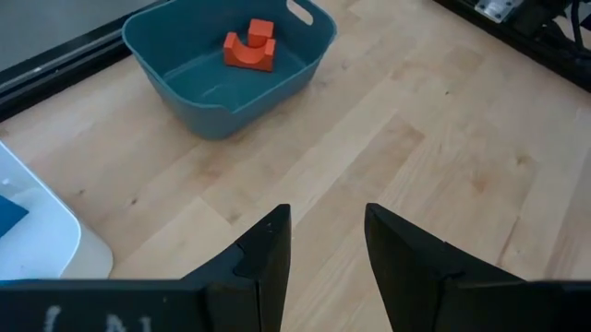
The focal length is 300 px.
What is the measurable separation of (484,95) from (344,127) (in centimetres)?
23.4

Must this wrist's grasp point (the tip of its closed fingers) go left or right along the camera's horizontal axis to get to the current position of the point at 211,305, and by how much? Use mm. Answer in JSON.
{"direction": "left", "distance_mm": 21}

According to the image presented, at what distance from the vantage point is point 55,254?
0.260m

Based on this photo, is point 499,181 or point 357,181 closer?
point 357,181

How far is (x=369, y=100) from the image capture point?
40.1cm

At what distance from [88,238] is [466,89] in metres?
0.488

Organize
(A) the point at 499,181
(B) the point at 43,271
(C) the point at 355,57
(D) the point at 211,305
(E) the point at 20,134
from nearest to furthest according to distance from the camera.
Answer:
(D) the point at 211,305 < (B) the point at 43,271 < (E) the point at 20,134 < (A) the point at 499,181 < (C) the point at 355,57

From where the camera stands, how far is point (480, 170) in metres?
0.372

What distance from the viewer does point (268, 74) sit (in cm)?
39.3

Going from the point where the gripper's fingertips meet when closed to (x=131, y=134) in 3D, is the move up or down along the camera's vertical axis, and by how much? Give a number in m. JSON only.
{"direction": "up", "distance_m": 0.057}

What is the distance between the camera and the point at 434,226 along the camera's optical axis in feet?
1.075

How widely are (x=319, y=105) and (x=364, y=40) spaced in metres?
0.156

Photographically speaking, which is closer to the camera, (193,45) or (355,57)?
(193,45)

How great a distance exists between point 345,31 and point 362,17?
5.2 cm

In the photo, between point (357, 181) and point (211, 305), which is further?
point (357, 181)

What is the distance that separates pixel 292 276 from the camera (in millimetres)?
281

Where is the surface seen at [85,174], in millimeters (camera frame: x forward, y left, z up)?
(298, 214, -6)

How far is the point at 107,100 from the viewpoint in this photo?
1.124ft

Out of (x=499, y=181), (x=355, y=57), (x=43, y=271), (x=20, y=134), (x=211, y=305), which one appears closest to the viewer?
(x=211, y=305)

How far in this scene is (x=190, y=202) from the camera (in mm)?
301

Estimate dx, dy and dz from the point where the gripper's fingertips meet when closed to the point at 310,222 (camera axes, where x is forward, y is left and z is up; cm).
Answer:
(20.0, -0.3, -3.6)

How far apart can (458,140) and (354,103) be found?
14.5 centimetres

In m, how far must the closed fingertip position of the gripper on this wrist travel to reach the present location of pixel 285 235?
0.027

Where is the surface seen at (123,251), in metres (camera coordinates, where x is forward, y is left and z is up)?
(0.271, 0.159, -0.075)

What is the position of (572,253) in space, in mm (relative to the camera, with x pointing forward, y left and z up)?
(336, -311, -95)

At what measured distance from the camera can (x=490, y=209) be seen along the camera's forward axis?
34.8 centimetres

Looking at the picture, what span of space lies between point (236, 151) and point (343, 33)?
26.3cm
